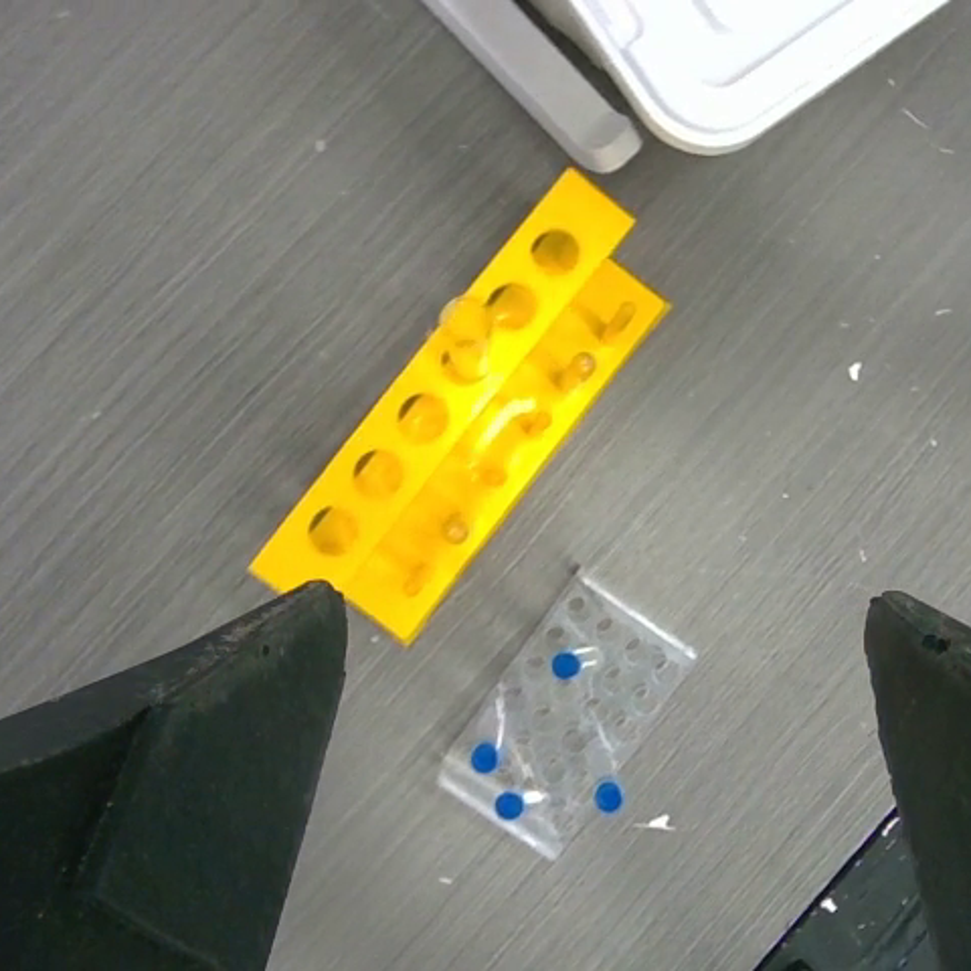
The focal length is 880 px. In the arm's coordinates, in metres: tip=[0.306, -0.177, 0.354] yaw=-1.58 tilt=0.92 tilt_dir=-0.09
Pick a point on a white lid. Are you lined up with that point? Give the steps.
White lid: pixel (721, 61)
Spot straight below the gripper: (547, 549)
Offset right in the picture ≈ 0.063 m
Offset up in the picture ≈ 0.194 m
Picture right, in the arm's axes = (cos(yaw), sin(yaw)) = (cos(-1.58), sin(-1.58)) = (-0.009, -1.000)
Picture up, in the arm's axes = (-sin(yaw), cos(yaw)) = (1.000, -0.009)
Move = offset right × picture right + offset up × picture up = 0.063 × (-0.009, -1.000) + 0.194 × (1.000, -0.009) = (0.193, -0.065) m
New position = tip + move = (0.306, -0.177) + (0.193, -0.065) = (0.499, -0.242) m
Length of the move = √(0.193² + (-0.065)²) = 0.204 m
Lined up (within 0.02 m)? 0.204 ≥ 0.02, so no
